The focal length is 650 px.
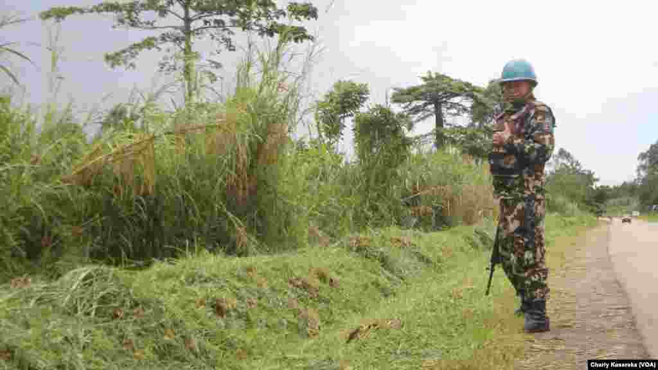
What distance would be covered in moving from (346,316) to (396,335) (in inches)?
49.6

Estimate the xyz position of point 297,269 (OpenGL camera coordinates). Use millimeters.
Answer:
(-267, -710, -5496)

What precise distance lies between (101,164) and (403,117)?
20.8ft

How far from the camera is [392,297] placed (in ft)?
20.9

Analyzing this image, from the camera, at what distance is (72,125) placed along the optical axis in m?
5.02

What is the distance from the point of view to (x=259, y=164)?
5.91 metres

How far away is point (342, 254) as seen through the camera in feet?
22.2

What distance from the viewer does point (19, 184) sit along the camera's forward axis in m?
4.24

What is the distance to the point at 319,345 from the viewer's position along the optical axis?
4.22 meters

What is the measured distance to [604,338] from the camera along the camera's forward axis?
412cm

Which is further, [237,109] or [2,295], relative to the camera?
[237,109]

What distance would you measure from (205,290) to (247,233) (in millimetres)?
1478

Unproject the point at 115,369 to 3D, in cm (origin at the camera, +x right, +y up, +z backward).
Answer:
(-102, -88, -313)

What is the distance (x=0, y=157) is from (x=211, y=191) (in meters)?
1.68

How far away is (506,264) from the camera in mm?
4699

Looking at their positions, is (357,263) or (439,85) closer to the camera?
(357,263)

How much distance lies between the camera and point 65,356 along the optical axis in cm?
296

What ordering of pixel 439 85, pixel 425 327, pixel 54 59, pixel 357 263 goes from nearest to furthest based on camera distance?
pixel 425 327, pixel 54 59, pixel 357 263, pixel 439 85

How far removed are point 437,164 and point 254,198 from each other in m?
7.02

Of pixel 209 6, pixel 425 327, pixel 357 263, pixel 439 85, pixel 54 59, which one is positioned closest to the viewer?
pixel 425 327

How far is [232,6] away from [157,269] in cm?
1778

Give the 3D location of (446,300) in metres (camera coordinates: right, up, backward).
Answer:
(0.96, -0.94, -5.33)

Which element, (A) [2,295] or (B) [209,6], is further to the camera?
(B) [209,6]
